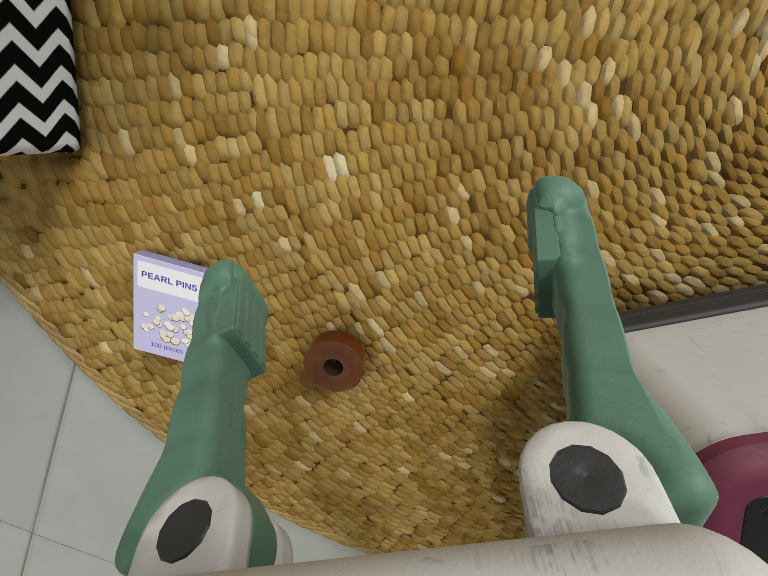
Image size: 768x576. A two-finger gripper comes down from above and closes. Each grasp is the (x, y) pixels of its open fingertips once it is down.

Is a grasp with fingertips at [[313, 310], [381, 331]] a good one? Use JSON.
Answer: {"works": false, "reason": "misses"}

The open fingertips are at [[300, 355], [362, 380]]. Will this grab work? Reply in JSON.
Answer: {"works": true}

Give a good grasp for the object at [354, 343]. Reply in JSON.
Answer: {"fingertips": [[303, 347], [368, 366]]}

